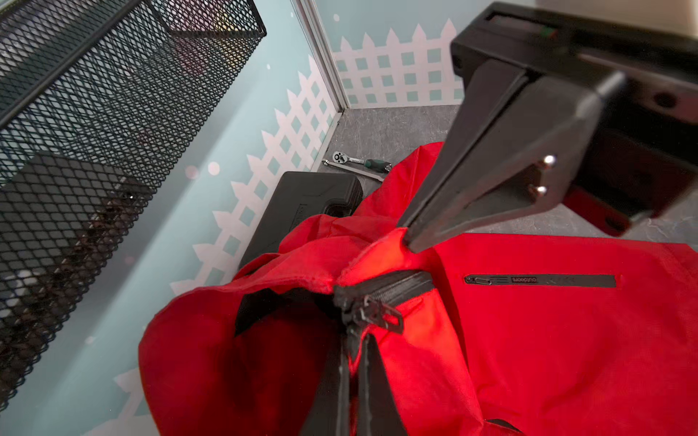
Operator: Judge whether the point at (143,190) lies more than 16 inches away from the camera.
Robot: No
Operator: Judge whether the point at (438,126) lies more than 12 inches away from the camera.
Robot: Yes
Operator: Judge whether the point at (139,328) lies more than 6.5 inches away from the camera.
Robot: Yes
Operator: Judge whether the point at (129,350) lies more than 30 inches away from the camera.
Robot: No
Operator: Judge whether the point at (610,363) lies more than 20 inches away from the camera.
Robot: No
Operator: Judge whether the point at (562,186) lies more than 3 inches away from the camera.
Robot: Yes
